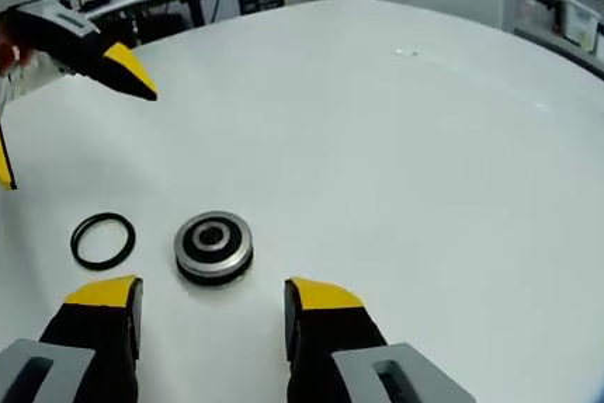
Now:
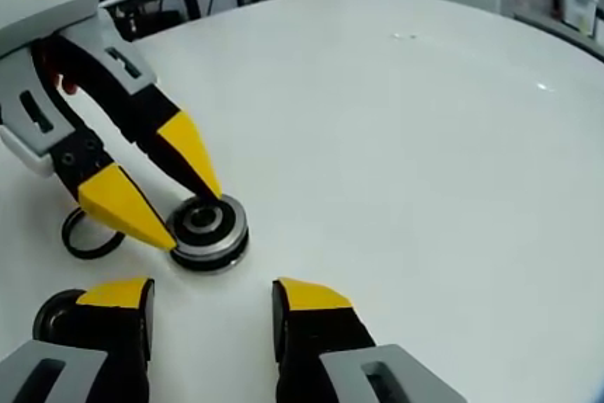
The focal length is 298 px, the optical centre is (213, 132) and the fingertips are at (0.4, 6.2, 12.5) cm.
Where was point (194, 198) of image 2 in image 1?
[202, 216]
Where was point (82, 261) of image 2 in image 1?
[90, 272]
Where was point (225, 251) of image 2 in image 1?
[231, 269]
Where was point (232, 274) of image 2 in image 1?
[237, 288]
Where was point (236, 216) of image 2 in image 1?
[242, 236]
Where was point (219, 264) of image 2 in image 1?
[225, 280]
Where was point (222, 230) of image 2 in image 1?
[229, 249]
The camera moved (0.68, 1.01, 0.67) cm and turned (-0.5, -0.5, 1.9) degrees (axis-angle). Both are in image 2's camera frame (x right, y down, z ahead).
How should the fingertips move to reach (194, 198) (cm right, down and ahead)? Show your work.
Match in image 1: (202, 216)
Lens distortion: too large to triangulate
Estimated depth ≈ 15.6 cm
Right of the camera = (x - centre x) * depth / focal length = (194 - 213) * 15.6 / 298 = -1.0 cm
Down from the camera = (y - centre y) * depth / focal length = (198 - 132) * 15.6 / 298 = 3.5 cm
Offset = (right, down, depth) - fingertips = (-1.0, 3.5, 15.6) - (0.4, 6.2, 12.5) = (-1.4, -2.7, 3.1) cm
Between the fingers? no
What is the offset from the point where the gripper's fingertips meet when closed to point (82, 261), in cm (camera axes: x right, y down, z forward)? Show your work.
Match in image 1: (90, 272)
Lens distortion: too large to triangulate
Estimated depth ≈ 15.1 cm
Right of the camera ≈ -7.7 cm
Down from the camera ≈ 7.6 cm
Offset = (right, down, depth) - fingertips = (-7.7, 7.6, 15.1) - (0.4, 6.2, 12.5) = (-8.1, 1.4, 2.6) cm
Between the fingers? no
